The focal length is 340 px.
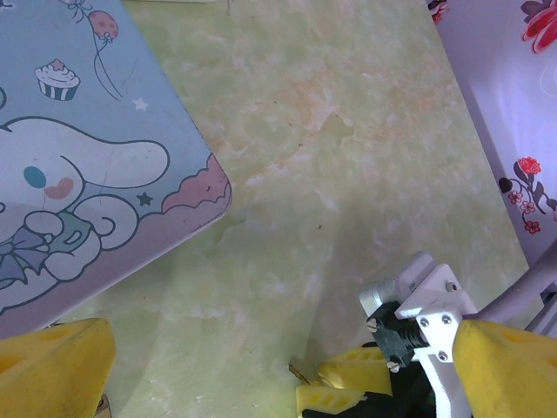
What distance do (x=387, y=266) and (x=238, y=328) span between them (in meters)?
0.158

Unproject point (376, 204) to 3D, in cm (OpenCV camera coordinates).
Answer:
(9.4, -0.4, 32.8)

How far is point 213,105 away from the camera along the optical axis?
25.5 cm

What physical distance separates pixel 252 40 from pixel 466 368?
28.7 centimetres

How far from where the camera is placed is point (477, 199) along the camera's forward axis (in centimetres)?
43.9

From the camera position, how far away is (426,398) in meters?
0.170

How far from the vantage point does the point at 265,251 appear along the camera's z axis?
0.247m

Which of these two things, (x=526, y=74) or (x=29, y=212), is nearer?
(x=29, y=212)

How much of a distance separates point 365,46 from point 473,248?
0.880ft

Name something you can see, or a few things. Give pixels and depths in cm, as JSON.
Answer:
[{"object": "cartoon-print tin", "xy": [87, 173], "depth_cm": 12.7}]

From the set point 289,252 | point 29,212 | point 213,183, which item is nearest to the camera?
point 29,212

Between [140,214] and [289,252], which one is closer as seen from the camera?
[140,214]

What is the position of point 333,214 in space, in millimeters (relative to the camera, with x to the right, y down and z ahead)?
(47, 5, 293)

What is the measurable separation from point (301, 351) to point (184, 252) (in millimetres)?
110

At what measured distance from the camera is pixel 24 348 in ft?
0.237

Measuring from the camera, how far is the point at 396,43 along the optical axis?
429 mm

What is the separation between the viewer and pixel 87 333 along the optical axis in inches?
3.24

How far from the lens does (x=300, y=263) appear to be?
26.2 centimetres
